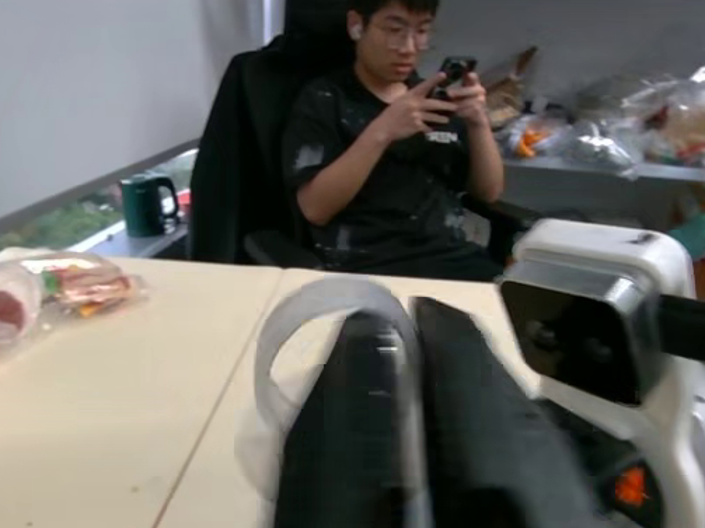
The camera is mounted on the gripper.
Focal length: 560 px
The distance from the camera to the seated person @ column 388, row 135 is 108cm.
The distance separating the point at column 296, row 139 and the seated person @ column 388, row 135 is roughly 20cm.
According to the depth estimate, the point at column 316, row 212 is 114cm from the camera.
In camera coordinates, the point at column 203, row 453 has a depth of 40cm.
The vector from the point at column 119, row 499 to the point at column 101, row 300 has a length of 26cm.
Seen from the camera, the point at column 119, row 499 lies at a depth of 36cm.
